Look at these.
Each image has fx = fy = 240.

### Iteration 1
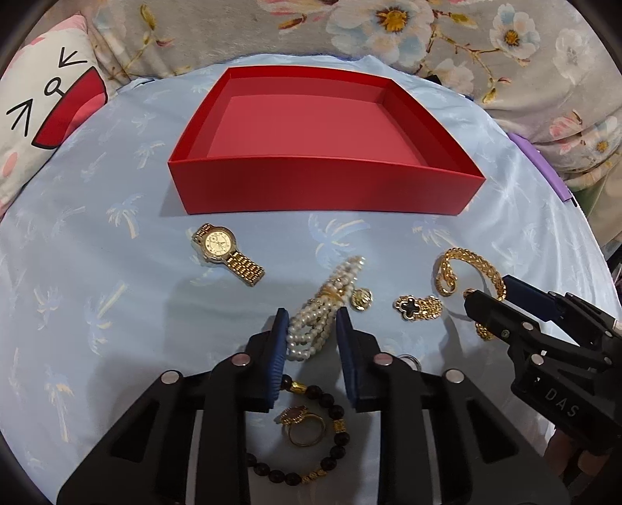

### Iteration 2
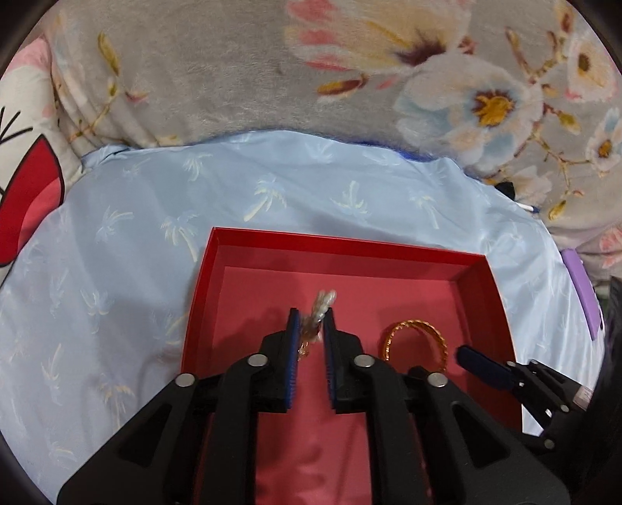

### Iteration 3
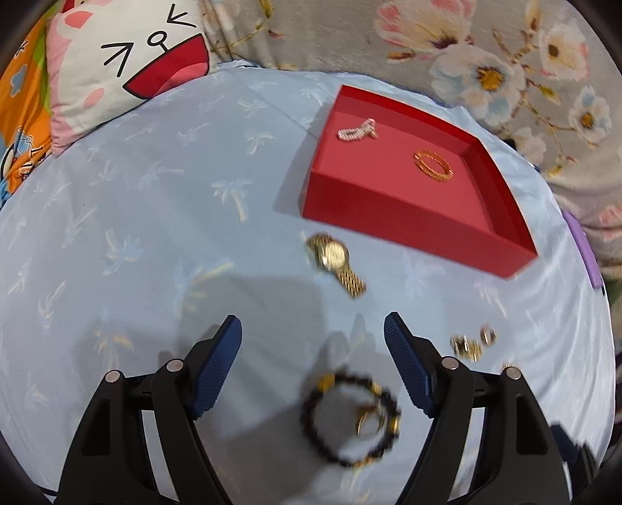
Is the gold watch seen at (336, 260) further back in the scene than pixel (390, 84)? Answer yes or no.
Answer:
no
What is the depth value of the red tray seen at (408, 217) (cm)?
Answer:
Around 16.8cm.
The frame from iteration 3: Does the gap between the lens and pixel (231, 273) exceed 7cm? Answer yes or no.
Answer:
yes
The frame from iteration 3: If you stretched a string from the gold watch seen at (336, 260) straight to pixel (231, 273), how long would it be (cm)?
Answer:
Roughly 7.3cm.
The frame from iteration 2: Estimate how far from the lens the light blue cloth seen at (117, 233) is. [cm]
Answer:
The light blue cloth seen at (117, 233) sits about 17.5cm away.
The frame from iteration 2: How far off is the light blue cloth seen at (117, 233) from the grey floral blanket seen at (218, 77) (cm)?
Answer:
About 19.7cm.
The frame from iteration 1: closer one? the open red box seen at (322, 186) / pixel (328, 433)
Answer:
Looks like pixel (328, 433).
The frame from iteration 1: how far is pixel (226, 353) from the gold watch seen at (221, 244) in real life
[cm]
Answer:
They're about 6.4cm apart.
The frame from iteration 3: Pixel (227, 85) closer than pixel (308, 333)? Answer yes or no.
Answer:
no
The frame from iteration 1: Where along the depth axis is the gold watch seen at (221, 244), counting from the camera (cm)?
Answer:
Somewhere near 13.8cm.
